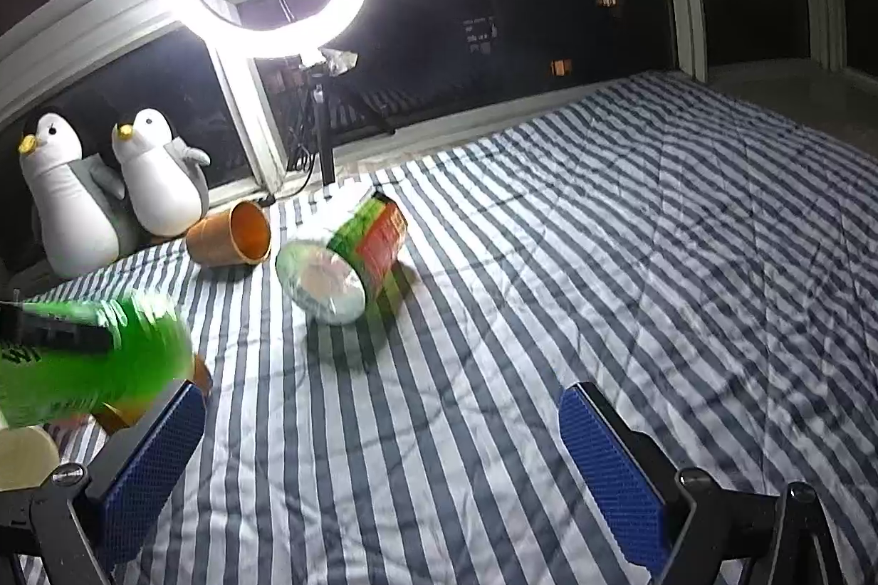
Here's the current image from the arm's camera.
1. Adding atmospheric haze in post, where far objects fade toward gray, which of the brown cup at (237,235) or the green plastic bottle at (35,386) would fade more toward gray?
The brown cup
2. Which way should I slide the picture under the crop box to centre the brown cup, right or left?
Right
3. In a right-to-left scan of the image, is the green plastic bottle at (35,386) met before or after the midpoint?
After
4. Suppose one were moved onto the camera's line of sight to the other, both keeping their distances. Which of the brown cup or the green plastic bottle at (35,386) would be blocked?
The brown cup
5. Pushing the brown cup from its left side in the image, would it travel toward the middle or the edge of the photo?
The middle
